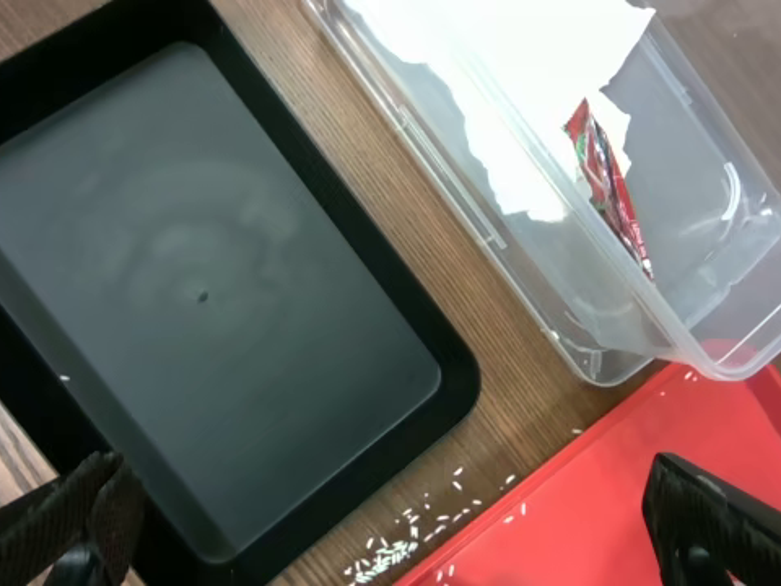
A person stands in front of the camera, facing it. Which of their hands, left or right, is nearer to the red wrapper at pixel [607, 179]?
=> Left
Relative to the red wrapper at pixel [607, 179], is steering to the right a move toward or away from it?
=> Toward
